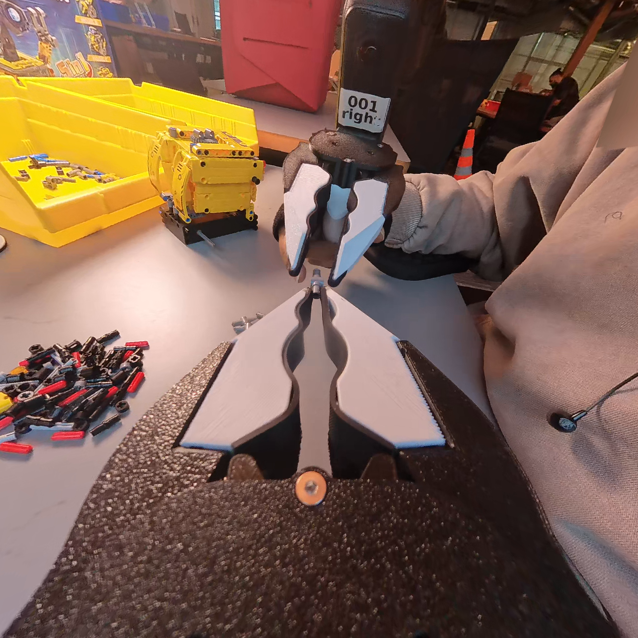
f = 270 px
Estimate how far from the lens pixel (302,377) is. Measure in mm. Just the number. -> 227
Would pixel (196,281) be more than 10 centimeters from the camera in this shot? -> yes
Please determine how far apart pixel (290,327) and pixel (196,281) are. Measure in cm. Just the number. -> 23.0
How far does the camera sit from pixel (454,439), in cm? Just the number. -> 6.5
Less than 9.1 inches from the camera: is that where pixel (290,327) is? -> yes
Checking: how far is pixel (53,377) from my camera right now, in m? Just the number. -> 0.183
